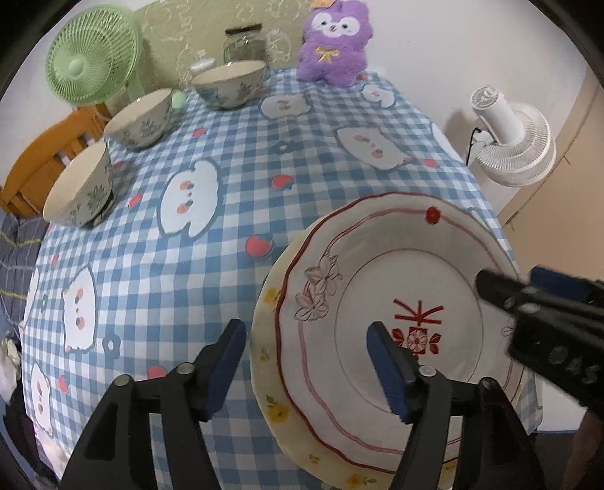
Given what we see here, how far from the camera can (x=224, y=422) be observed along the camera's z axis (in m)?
0.133

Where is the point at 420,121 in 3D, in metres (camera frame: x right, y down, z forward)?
(0.190, -0.233, 0.294)

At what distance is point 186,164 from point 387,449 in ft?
1.117

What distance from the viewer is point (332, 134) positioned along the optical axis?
270mm

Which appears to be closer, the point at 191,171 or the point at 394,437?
the point at 394,437

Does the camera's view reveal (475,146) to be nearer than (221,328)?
No

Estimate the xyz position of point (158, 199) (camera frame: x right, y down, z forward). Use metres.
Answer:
(-0.172, -0.076, 0.226)

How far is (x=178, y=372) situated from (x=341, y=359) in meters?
0.093

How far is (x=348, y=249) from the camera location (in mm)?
141

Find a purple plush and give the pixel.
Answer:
(332, 42)

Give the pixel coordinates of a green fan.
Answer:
[93,62]

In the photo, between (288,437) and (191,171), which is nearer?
(288,437)

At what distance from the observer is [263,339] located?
12.1 centimetres

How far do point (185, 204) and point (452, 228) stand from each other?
251 mm

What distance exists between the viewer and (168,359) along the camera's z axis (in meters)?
0.152

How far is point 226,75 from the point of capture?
0.296m

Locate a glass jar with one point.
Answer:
(244, 42)

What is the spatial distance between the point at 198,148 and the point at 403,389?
0.335 meters

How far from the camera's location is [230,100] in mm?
279

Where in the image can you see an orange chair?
[42,158]

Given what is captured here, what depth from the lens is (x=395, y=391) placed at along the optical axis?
0.067m
